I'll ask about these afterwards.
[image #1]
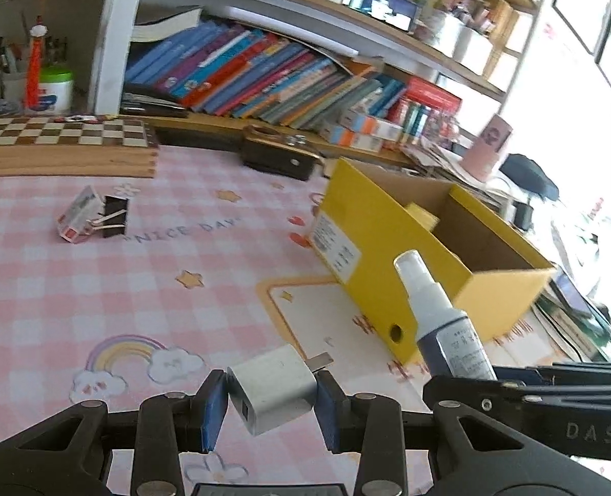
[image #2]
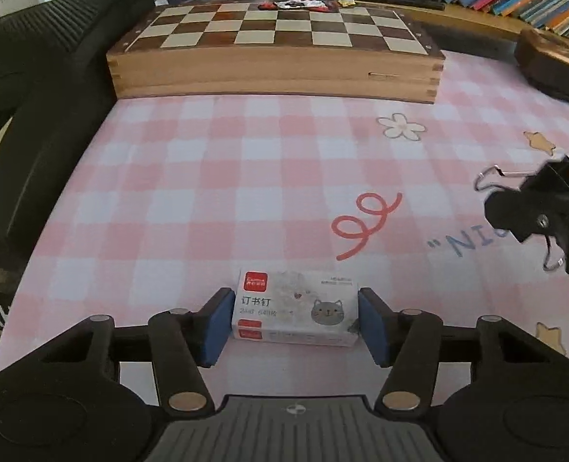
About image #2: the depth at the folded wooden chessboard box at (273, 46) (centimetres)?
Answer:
It's 25.8 cm away.
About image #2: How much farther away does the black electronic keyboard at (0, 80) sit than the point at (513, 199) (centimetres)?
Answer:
Roughly 13.0 cm.
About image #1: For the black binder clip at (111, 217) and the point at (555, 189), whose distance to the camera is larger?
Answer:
Farther: the point at (555, 189)
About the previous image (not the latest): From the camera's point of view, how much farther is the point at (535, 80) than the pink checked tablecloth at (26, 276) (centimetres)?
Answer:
Looks like 105.5 cm.
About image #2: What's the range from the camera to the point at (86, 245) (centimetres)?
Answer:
Its depth is about 19.2 cm.
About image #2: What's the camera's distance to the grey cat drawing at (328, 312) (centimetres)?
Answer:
Roughly 14.4 cm.
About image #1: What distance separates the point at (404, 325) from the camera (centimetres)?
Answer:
The depth is 35.7 cm.
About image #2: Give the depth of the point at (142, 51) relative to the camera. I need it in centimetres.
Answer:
I'd say 25.9 cm.
